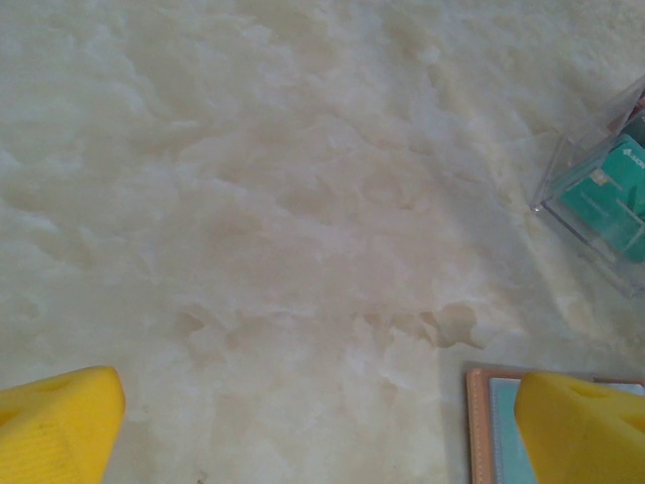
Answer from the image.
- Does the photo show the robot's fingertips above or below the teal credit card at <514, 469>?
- Above
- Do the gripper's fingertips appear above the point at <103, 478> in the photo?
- Yes
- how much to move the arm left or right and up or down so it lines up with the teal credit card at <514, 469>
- Right: 105 millimetres; down: 129 millimetres
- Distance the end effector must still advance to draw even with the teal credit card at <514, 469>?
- About 68 millimetres
